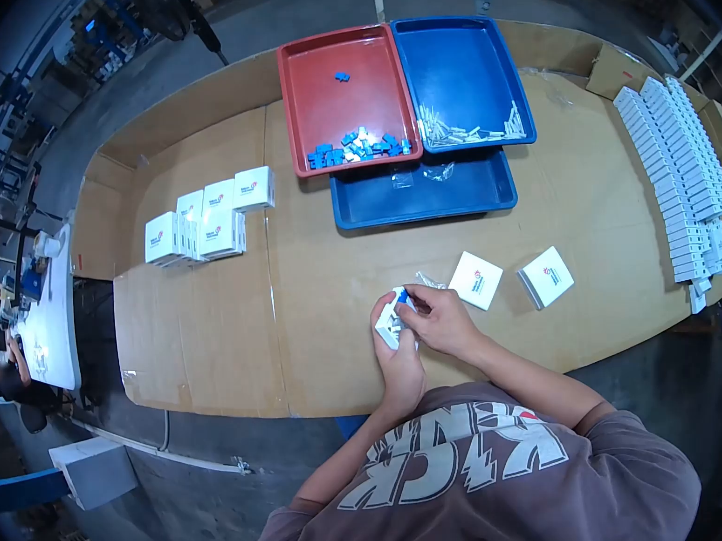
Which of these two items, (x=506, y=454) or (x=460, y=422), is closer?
(x=506, y=454)

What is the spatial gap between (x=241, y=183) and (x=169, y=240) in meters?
0.200

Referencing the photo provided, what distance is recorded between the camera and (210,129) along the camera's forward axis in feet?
2.112

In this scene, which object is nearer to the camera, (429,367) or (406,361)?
(406,361)

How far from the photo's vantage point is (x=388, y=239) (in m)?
0.549

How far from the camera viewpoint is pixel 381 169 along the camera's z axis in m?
0.555

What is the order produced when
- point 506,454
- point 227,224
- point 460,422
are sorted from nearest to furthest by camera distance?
point 506,454
point 460,422
point 227,224

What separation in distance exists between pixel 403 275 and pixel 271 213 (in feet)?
1.011

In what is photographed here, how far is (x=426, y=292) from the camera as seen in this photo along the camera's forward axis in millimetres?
400

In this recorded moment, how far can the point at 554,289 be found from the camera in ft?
1.455

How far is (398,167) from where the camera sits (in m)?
0.559

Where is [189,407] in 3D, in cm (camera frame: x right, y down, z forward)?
(-41.6, 32.8, 54.7)

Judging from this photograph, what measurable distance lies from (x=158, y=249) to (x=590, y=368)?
0.919 meters

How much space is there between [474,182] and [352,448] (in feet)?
1.740

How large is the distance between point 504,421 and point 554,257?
32.7cm

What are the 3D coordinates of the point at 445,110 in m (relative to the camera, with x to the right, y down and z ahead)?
(0.167, -0.319, 0.490)

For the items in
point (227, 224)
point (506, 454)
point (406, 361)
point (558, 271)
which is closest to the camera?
point (506, 454)

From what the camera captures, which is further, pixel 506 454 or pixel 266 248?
pixel 266 248

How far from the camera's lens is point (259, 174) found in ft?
1.857

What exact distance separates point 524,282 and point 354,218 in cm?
34.5

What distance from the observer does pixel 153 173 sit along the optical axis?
2.150 ft

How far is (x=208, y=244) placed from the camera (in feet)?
1.755

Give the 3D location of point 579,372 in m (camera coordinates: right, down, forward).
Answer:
(0.458, 0.209, 0.443)
